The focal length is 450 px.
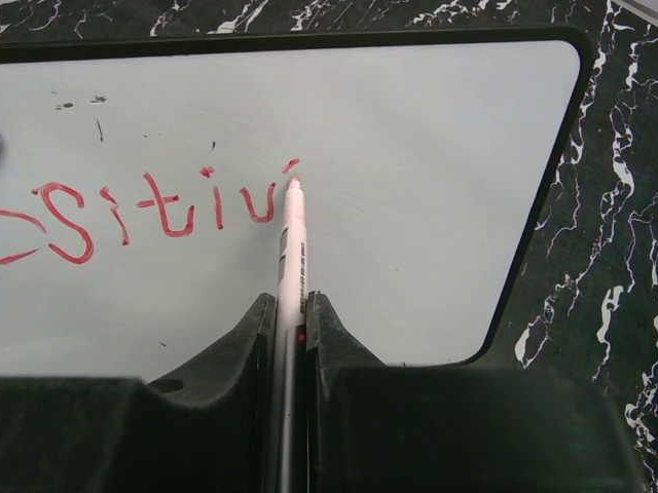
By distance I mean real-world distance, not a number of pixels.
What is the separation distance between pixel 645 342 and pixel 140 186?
39.0cm

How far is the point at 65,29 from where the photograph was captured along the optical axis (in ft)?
1.133

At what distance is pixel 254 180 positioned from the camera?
190mm

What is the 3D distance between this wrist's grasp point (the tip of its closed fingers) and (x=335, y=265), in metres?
0.081

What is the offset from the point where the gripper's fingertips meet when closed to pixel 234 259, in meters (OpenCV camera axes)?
(-0.033, -0.013, 0.063)

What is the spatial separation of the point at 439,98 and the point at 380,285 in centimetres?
10.2

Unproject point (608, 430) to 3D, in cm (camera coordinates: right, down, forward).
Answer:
(2.0, 1.3, 3.2)

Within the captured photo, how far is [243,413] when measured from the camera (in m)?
0.072

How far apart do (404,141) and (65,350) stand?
195mm

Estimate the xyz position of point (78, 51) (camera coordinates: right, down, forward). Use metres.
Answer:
(-0.085, -0.066, 0.148)

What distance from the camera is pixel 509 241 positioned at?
0.238 meters

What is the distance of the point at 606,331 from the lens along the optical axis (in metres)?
0.358

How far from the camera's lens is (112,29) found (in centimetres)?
35.2

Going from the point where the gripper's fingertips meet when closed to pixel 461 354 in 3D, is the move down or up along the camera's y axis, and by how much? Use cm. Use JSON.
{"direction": "down", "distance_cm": 5.2}

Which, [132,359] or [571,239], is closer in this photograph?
[132,359]

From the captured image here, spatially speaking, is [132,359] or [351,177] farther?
[132,359]

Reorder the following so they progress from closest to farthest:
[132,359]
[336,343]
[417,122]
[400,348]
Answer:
1. [336,343]
2. [417,122]
3. [132,359]
4. [400,348]

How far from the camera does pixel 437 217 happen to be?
0.221 meters

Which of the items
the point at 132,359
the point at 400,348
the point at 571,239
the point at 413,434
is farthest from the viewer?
the point at 571,239

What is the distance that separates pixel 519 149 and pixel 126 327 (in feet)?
0.679

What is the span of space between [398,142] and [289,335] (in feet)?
0.347

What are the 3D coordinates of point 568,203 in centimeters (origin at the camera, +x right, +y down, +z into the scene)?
(20.2, -3.6, 38.1)

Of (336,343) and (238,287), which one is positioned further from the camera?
(238,287)

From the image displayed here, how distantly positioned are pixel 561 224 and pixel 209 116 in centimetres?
31.7

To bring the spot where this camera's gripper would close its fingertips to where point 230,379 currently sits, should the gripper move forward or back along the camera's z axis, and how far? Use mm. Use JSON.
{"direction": "back", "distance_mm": 71}

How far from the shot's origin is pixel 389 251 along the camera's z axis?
0.751ft

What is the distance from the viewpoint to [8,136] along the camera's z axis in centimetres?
15.8
